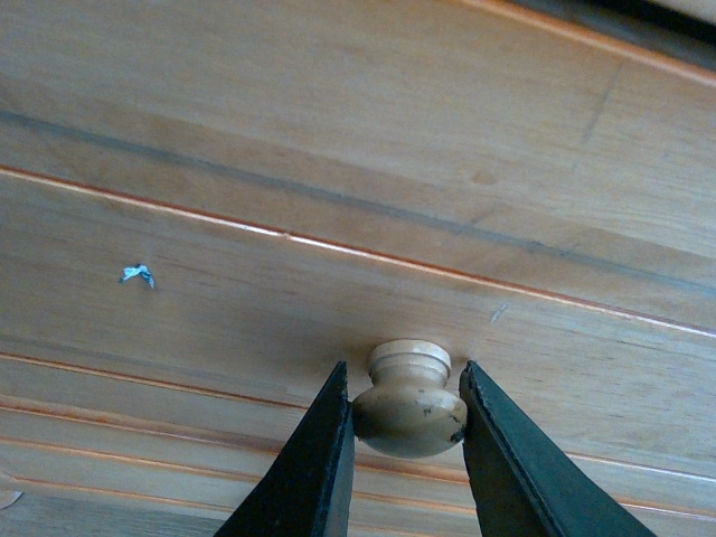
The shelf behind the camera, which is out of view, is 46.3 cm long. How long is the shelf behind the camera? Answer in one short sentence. The shelf behind the camera is 46.3 cm long.
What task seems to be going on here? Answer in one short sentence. The gripper seems to be taking hold of a knob to open or close a drawer.
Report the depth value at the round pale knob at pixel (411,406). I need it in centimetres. 8.2
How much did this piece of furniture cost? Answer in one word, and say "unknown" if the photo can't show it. Unknown
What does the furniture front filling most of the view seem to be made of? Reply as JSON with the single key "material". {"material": "wood"}
